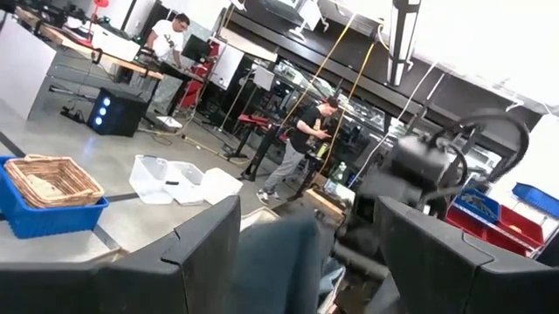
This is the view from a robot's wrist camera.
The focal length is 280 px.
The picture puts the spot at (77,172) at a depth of 2.0 m.
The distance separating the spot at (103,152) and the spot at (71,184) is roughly 1.0 m.
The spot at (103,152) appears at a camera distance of 2.9 m.
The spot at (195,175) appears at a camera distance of 3.1 m.
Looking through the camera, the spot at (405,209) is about 0.1 m away.
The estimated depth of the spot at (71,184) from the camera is 2.0 m.
